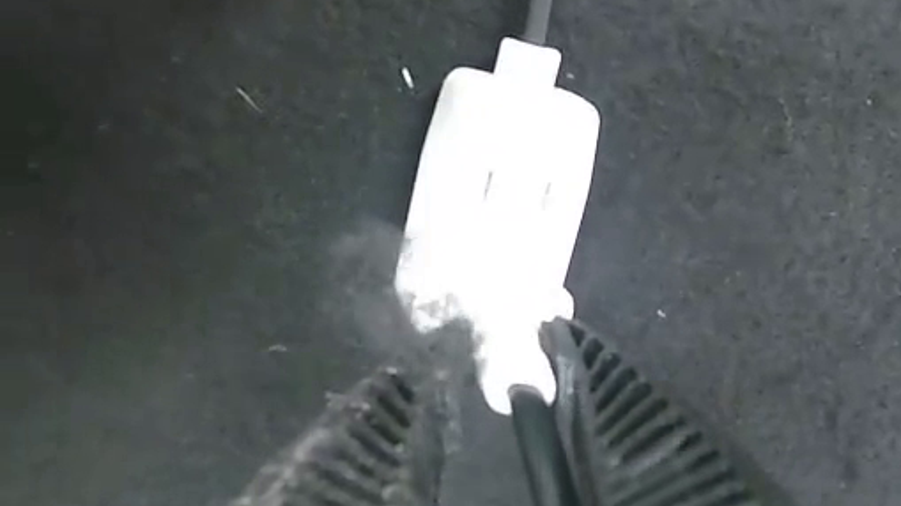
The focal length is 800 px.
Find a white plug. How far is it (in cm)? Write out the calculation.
Pixel: (505, 168)
Edges: (411, 206), (576, 240)
Apparent size = sqrt((576 - 411)^2 + (240 - 206)^2) = 168 px
True size ≈ 3.3 cm
Depth = focal length * true size / apparent size = 800 * 3.3 / 168 = 15.7 cm
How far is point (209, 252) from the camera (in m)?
0.152
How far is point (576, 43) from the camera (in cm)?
15.0
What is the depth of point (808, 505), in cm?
19.4
